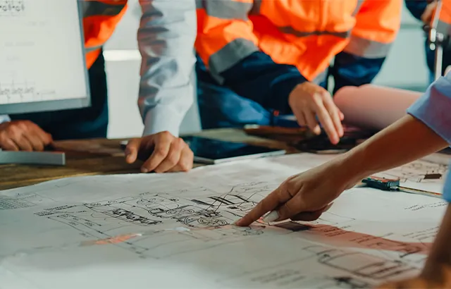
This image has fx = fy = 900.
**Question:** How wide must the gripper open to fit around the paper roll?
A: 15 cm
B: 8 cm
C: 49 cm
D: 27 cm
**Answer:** B

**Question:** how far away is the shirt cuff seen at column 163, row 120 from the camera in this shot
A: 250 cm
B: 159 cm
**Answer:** B

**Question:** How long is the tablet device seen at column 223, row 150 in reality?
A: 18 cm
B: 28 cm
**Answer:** B

